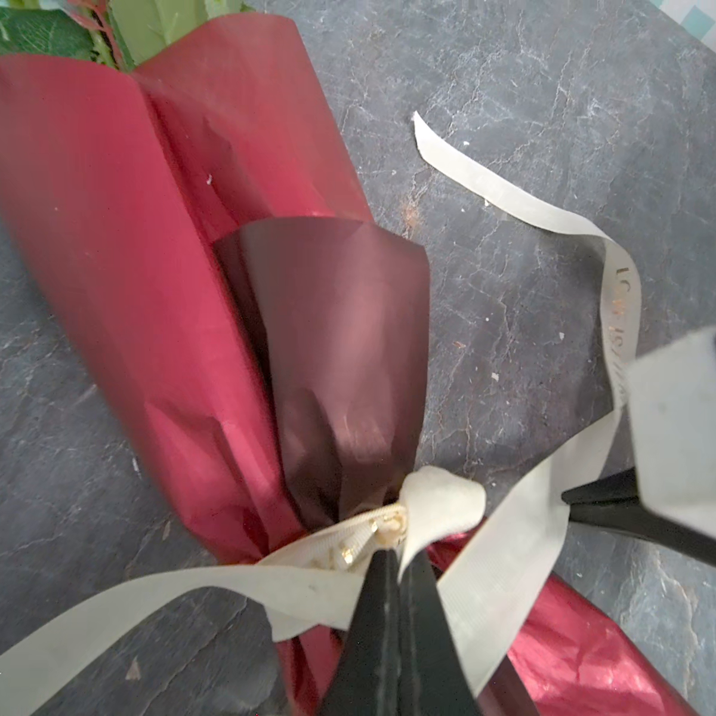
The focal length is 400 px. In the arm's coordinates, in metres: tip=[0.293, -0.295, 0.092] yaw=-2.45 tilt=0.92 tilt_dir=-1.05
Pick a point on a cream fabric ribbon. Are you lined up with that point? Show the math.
Cream fabric ribbon: pixel (8, 692)
Going straight down, the gripper lands at: (351, 563)
Error right in the image ~ -0.110 m
Error up in the image ~ -0.034 m
Image right, in the arm's axes = (cos(yaw), sin(yaw)) = (cos(-2.45), sin(-2.45)) = (-0.770, -0.638)
Image up, in the arm's axes = (-sin(yaw), cos(yaw)) = (0.638, -0.770)
Move = error right * image right + error up * image up = -0.110 * (-0.770, -0.638) + (-0.034) * (0.638, -0.770) = (0.063, 0.096) m
Target = tip + move = (0.293, -0.295) + (0.063, 0.096) = (0.356, -0.199) m
Distance to move = sqrt(0.063**2 + 0.096**2) = 0.115 m
Lined up (within 0.02 m)? 0.115 >= 0.02, so no
